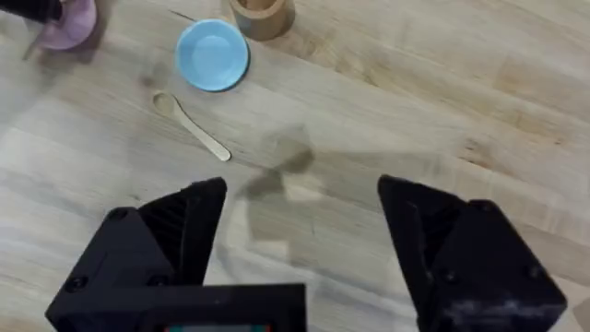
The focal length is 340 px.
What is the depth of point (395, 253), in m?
0.39
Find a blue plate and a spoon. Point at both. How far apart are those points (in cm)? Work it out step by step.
Blue plate: at (212, 46), depth ≈ 38.1 cm
Spoon: at (164, 100), depth ≈ 38.2 cm
Difference across the image ≈ 8.2 cm
Depth difference = 38.2 - 38.1 = 0.1 cm
Distance = √(difference across the image² + depth difference²) = √(8.2² + 0.1²) = 8.2 cm
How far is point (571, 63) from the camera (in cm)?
40.1
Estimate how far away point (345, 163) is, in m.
0.39
